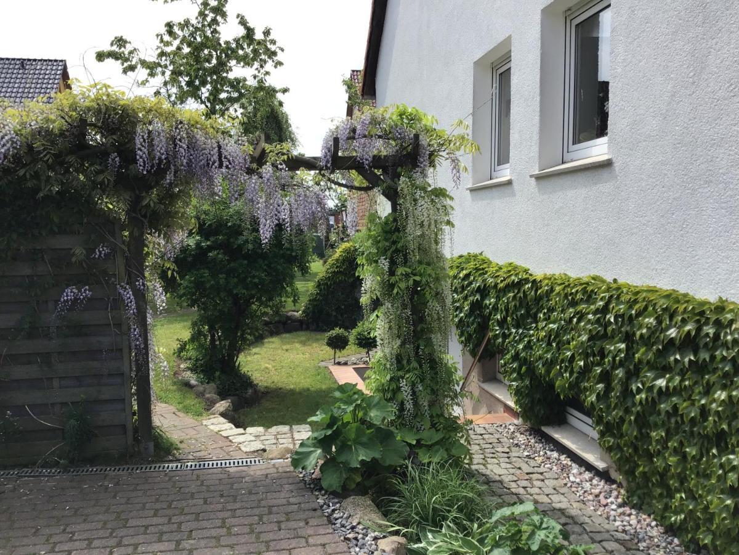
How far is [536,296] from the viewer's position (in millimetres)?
5055

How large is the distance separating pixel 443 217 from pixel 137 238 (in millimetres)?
2698

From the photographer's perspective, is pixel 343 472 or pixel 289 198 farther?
pixel 289 198

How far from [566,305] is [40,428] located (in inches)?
179

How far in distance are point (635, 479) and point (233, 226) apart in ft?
21.7

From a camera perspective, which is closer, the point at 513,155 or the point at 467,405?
the point at 513,155

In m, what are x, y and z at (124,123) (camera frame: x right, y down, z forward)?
(-1.99, -1.25, 4.52)

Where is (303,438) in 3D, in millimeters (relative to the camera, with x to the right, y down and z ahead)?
(-655, 1602, 5555)

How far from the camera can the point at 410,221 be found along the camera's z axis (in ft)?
14.5

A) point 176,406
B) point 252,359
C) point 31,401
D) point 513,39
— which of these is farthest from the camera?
point 252,359

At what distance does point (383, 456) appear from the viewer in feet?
13.3

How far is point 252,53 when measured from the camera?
22.4 metres

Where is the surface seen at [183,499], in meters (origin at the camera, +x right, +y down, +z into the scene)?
(-1.36, 1.63, 4.07)

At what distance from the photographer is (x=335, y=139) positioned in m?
4.49

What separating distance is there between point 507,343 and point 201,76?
20.0 m

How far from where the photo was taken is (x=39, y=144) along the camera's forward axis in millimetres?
4293

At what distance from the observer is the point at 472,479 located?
3.93 metres

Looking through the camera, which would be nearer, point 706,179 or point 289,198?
point 706,179

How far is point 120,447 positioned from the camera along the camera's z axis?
194 inches

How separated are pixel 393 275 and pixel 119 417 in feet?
8.91

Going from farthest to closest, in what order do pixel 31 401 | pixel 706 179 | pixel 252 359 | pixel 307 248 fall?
pixel 252 359 → pixel 307 248 → pixel 31 401 → pixel 706 179

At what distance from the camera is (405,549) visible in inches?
126

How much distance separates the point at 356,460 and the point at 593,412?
181 cm
